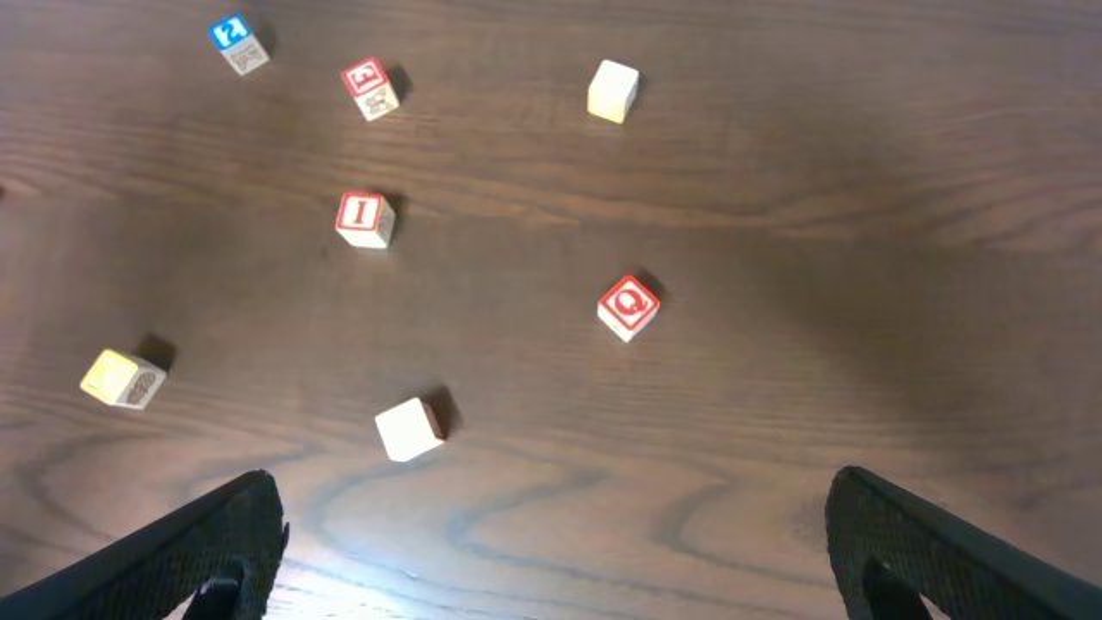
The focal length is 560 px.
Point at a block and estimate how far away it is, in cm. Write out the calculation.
Location: (629, 303)
Edge pixels: (609, 326), (646, 289)
Apparent span = √((646 - 609)² + (326 - 289)²) = 52 px
Actual span ≈ 3.6 cm
Distance = focal length · actual span / apparent span = 560 · 3.6 / 52 = 38.8 cm
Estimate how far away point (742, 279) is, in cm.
40.4
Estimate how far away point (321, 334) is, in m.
0.41
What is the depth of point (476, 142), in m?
0.45
